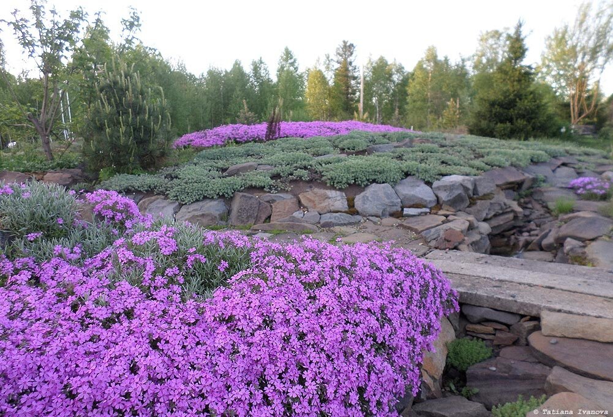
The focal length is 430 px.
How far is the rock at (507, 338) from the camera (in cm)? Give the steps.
Opposite edges: (494, 336), (517, 340)
Actual size ≈ 14.3 cm
Apparent size = √((517 − 494)² + (340 − 336)²) = 23 px
Depth = focal length × actual size ÷ apparent size = 430 × 14.3 ÷ 23 = 267.3 cm
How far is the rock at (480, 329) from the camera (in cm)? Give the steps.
Opposite edges: (465, 327), (495, 330)
Actual size ≈ 19.4 cm
Apparent size = √((495 − 465)² + (330 − 327)²) = 30 px
Depth = focal length × actual size ÷ apparent size = 430 × 19.4 ÷ 30 = 278.1 cm
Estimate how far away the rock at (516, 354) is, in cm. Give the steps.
Opposite edges: (498, 355), (538, 361)
Actual size ≈ 23.8 cm
Apparent size = √((538 − 498)² + (361 − 355)²) = 40 px
Depth = focal length × actual size ÷ apparent size = 430 × 23.8 ÷ 40 = 255.8 cm
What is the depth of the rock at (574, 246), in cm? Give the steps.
Opposite edges: (563, 245), (585, 245)
Actual size ≈ 25.7 cm
Apparent size = 585 − 563 = 22 px
Depth = focal length × actual size ÷ apparent size = 430 × 25.7 ÷ 22 = 502.3 cm
